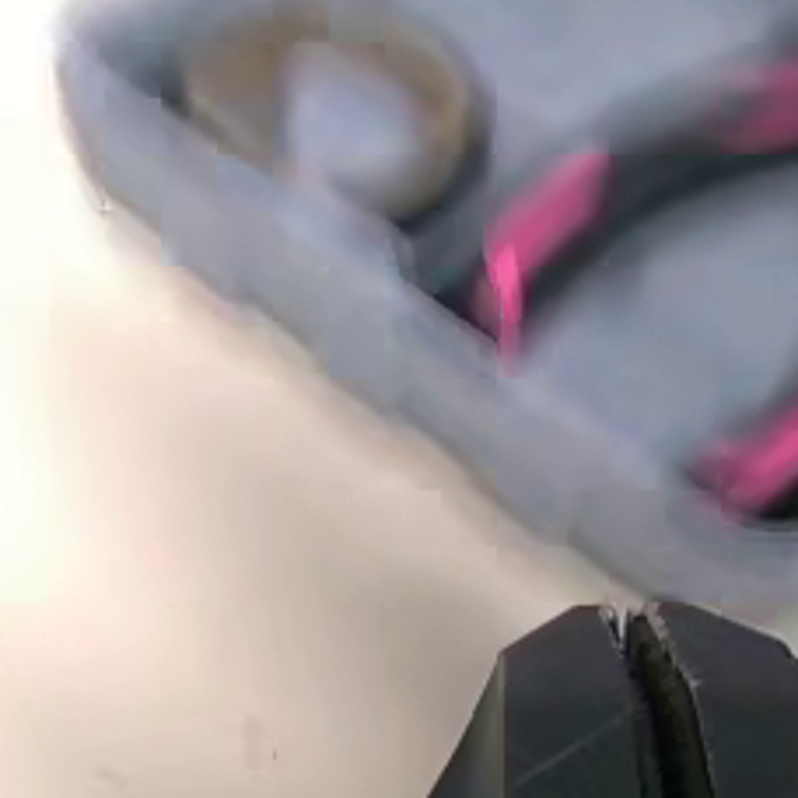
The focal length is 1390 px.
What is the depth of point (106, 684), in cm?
14.2
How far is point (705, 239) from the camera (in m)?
0.18
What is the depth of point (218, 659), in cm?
14.6
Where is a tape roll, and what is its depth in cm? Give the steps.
Pixel: (260, 71)
Opposite edges: (200, 31), (482, 146)
Span in pixels = √((482 − 200)² + (146 − 31)²) = 305 px
True span ≈ 4.1 cm
Distance from the camera = focal length × true span ÷ span in pixels = 1390 × 4.1 ÷ 305 = 18.7 cm
